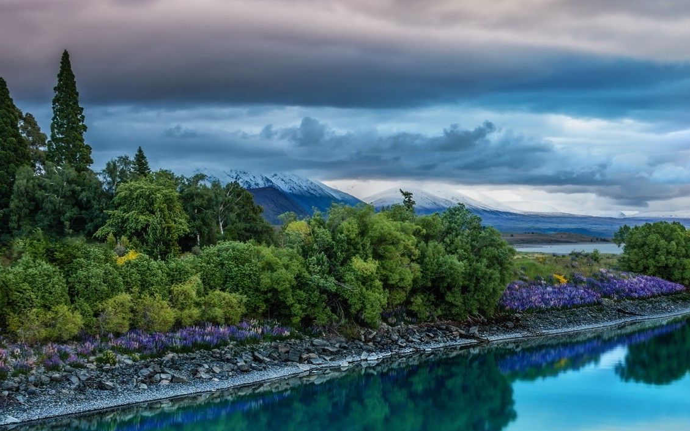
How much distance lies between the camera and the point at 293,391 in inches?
1417

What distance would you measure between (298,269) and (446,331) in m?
11.1

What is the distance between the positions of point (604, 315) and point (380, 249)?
22730 millimetres

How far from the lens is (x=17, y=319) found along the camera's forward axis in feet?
114

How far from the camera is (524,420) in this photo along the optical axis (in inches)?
1242

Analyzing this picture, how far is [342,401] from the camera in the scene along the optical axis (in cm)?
3449

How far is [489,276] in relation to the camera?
5341 cm

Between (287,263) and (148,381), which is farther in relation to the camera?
(287,263)

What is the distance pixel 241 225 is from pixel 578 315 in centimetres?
2387

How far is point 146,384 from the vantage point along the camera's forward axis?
34586 mm

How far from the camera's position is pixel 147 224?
171ft

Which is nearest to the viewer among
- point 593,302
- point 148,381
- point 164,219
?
point 148,381

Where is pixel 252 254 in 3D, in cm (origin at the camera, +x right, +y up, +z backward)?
(-422, -190, -4394)

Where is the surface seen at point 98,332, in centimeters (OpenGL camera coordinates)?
(-933, -458, -3670)

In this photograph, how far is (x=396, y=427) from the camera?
31.0 m

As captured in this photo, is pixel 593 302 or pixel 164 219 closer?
pixel 164 219

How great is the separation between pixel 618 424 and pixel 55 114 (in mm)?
53847

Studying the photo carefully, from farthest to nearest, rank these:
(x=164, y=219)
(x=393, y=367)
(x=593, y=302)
(x=593, y=302)
(x=164, y=219)
(x=393, y=367)

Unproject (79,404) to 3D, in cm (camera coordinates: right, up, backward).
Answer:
(-866, -635, -3173)

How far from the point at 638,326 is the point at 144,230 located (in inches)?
1294

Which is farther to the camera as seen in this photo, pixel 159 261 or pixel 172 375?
pixel 159 261

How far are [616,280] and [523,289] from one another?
14422 mm

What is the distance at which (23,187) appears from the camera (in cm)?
5985
